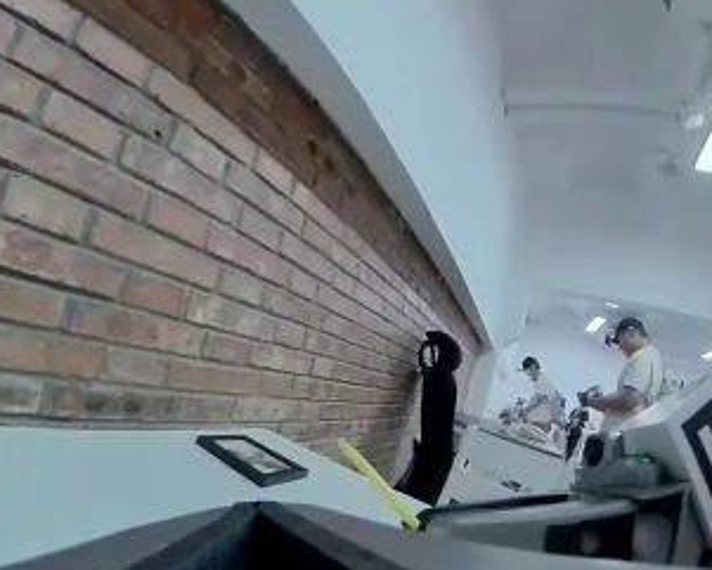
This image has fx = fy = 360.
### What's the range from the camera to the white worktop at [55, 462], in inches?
Maybe 10 inches.

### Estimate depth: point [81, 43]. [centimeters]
32 centimeters.

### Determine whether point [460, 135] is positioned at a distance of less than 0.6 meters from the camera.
No.

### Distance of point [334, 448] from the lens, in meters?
1.06 meters, roughly.

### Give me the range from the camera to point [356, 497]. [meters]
I'd say 0.49 meters.

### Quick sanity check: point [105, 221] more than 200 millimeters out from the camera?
Yes.

